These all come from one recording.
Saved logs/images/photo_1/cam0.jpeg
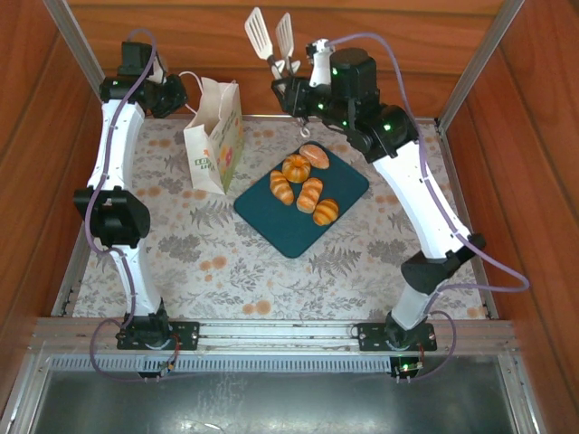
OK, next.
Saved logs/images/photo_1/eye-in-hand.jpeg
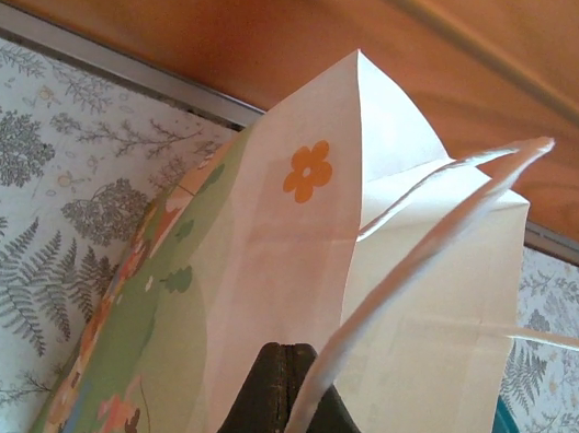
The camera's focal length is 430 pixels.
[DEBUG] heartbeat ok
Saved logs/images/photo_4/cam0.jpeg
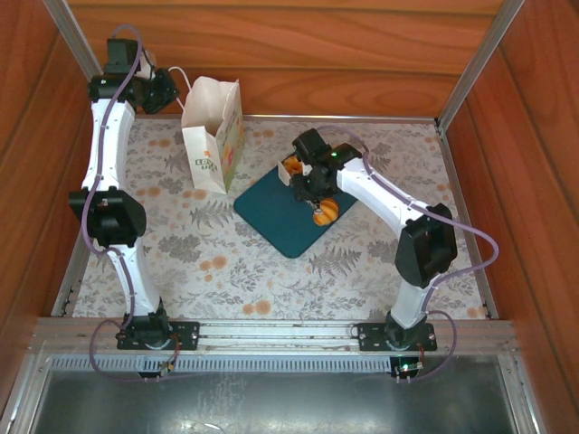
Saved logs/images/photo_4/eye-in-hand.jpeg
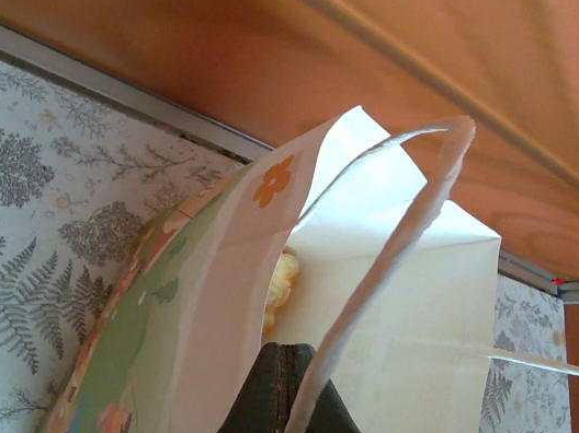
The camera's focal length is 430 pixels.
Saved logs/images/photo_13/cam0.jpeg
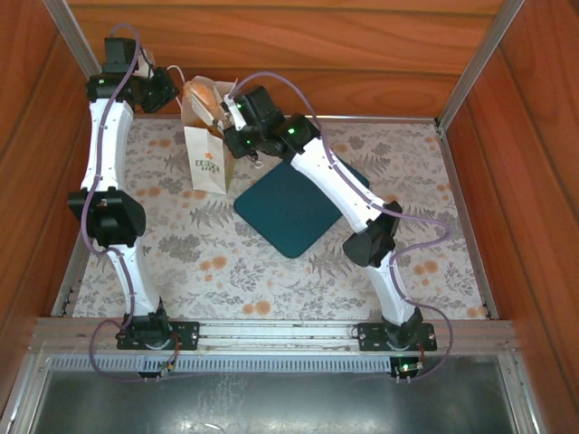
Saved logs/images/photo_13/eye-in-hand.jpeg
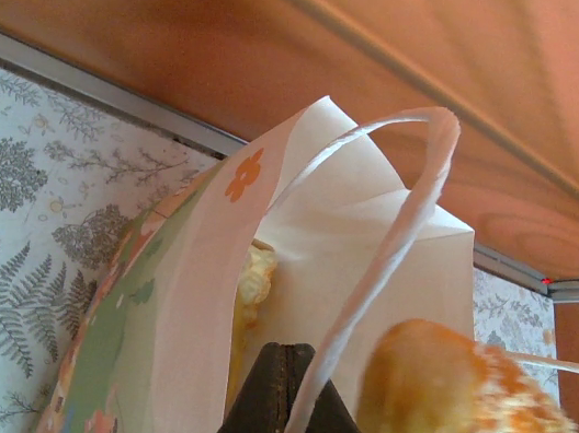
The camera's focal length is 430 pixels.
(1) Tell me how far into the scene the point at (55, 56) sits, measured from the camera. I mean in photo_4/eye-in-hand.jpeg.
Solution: 36.5 centimetres
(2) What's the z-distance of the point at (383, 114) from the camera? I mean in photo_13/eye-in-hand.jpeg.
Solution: 42.5 centimetres
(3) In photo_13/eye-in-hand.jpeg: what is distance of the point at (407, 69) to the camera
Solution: 36.3 centimetres
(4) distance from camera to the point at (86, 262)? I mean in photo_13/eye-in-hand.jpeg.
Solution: 35.0 centimetres
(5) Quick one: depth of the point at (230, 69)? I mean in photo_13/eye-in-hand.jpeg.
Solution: 38.2 centimetres
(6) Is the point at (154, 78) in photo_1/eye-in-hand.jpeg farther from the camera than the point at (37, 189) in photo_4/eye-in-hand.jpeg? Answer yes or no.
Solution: Yes
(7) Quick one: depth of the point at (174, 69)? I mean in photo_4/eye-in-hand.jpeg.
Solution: 39.0 centimetres
